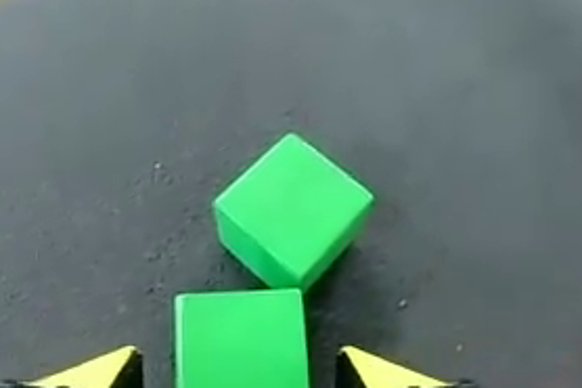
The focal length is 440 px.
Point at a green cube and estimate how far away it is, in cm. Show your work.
Location: (243, 357)
Edge pixels: (175, 359), (307, 353)
Apparent size = sqrt((307 - 175)**2 + (359 - 353)**2) = 132 px
True size ~ 2.9 cm
Distance = focal length * true size / apparent size = 440 * 2.9 / 132 = 9.7 cm
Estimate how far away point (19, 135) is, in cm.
15.8
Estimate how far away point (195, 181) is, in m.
0.148
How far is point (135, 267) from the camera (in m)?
0.134
